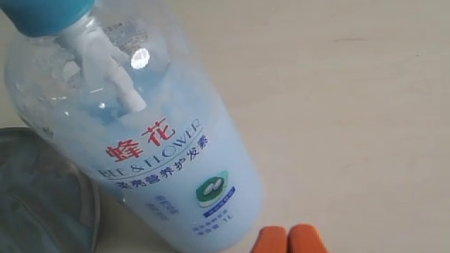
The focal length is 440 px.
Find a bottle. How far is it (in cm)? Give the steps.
Pixel: (151, 146)
Opposite edges: (65, 156), (177, 23)
Size in the image = √((177 − 65)² + (156 − 23)²) = 174 px
Actual size ≈ 8.3 cm
Distance from the camera = focal length × actual size ÷ size in the image = 440 × 8.3 ÷ 174 = 21.0 cm
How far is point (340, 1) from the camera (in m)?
0.446
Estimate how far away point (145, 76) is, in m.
0.196
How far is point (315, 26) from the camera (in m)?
0.434
